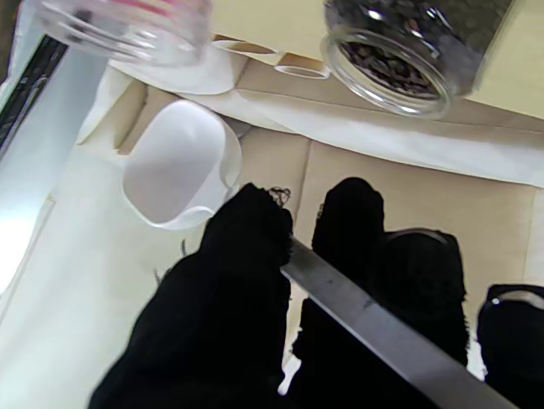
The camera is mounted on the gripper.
I'd like the distance from the camera to the point at (357,59). Report lengths in centimetres. 27.6 centimeters
is the point at (444,209) closer than 36 centimeters to the camera
Yes or no? no
please estimate depth for the point at (493,193)
Report lengths in centimetres. 52.1 centimeters
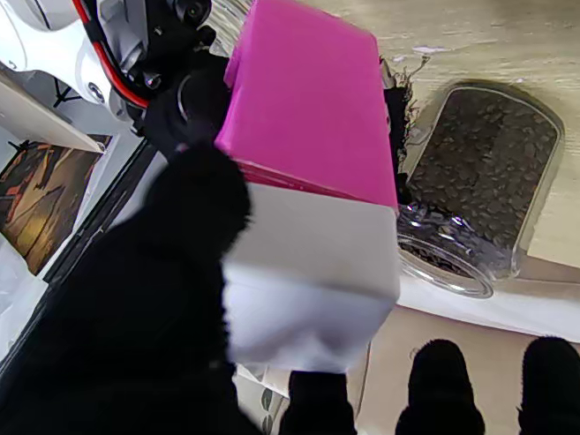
I'd like the distance from the camera to the point at (498,398). Report lengths in centimetres. 61.0 centimeters
is the point at (547,134) closer than 16 centimeters to the camera
Yes or no? no
please estimate depth for the point at (465,243)
Report lengths in centimetres. 32.4 centimeters
